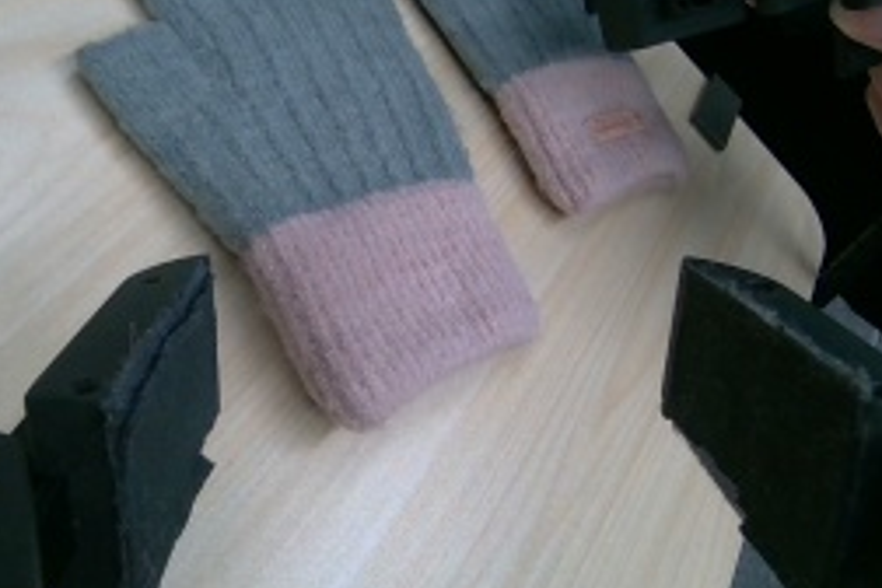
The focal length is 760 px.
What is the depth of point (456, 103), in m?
0.259
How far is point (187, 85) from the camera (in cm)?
19.3
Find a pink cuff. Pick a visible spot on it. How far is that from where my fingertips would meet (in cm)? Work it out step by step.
Where the fingertips would meet: pixel (443, 313), depth ≈ 11.4 cm
Pink cuff: pixel (582, 110), depth ≈ 26.5 cm
Ahead = object depth − fingertip depth = 26.5 − 11.4 = 15.1 cm
Right of the fingertips ≈ 6.2 cm
Down from the fingertips ≈ -6.1 cm
Total distance = √(ahead² + right² + down²) = √(15.1² + 6.2² + (-6.1)²) = 17.4 cm
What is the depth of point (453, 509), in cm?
19.6
